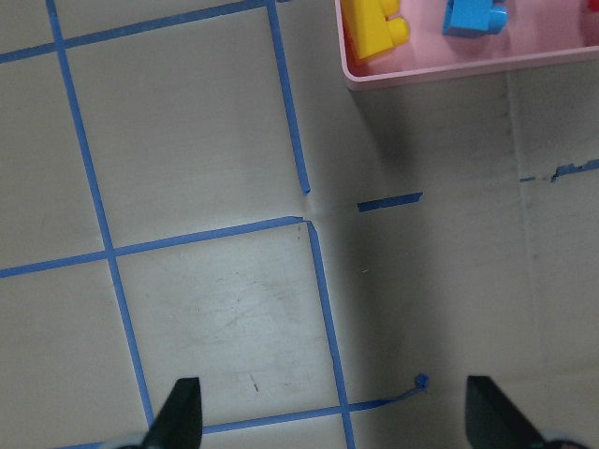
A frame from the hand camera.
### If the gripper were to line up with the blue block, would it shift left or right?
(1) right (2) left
1

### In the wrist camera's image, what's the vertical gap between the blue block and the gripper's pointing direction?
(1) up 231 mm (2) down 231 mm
1

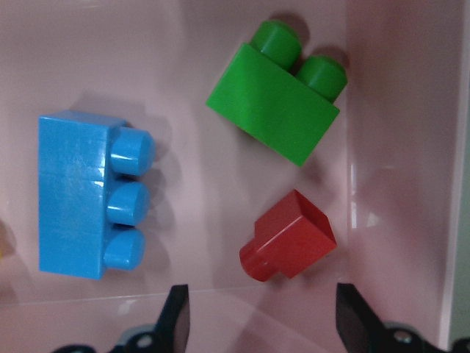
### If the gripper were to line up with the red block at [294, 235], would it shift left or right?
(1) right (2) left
1

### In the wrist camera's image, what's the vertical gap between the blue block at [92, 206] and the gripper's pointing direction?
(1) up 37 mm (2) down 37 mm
1

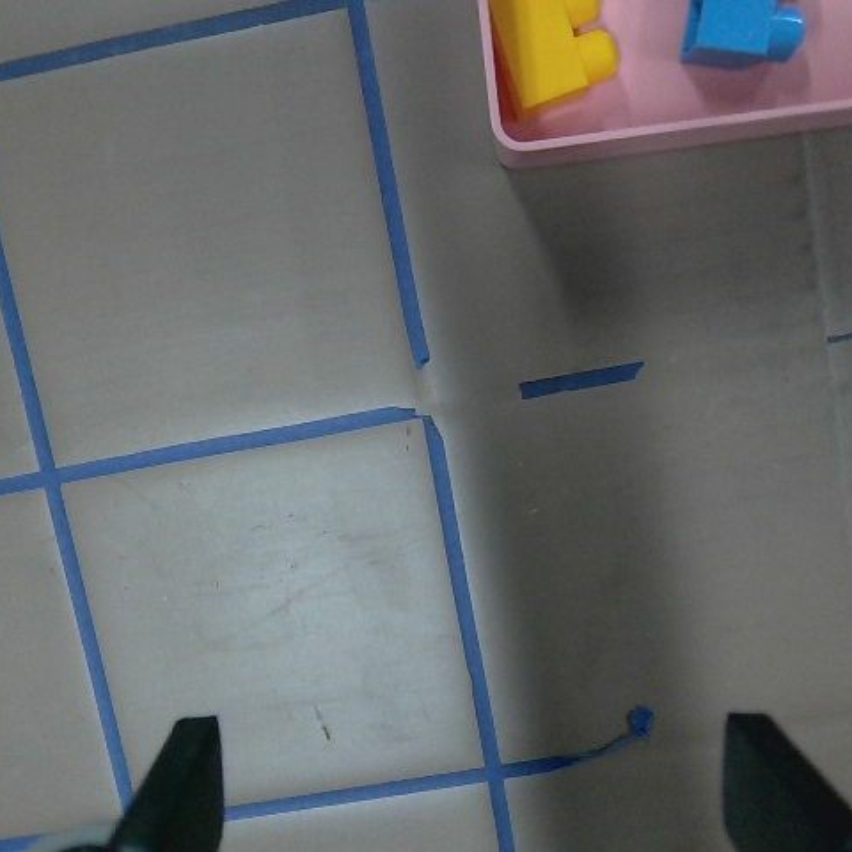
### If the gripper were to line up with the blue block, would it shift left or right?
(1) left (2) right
2

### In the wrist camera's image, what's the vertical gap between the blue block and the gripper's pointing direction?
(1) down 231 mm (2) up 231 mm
2

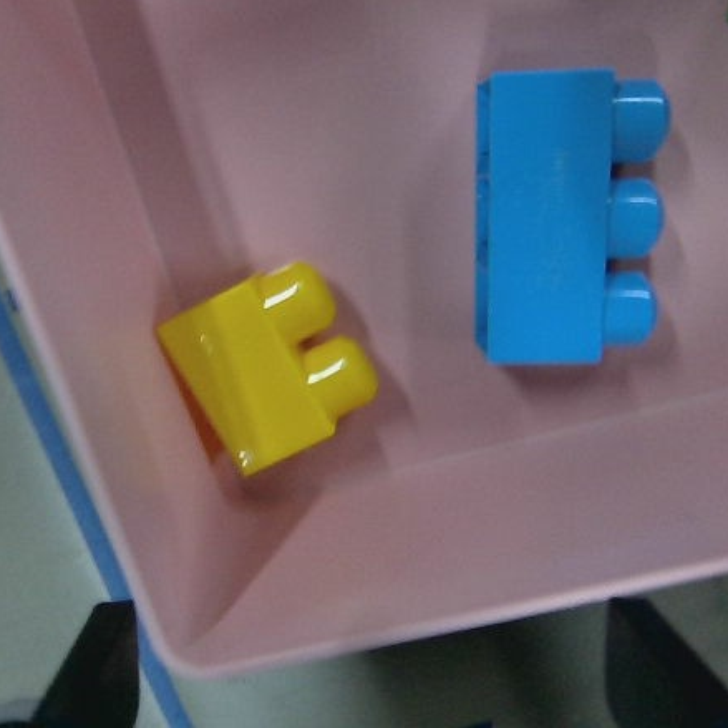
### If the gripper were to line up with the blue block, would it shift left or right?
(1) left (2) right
2

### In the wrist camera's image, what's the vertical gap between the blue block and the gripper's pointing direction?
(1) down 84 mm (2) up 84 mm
2

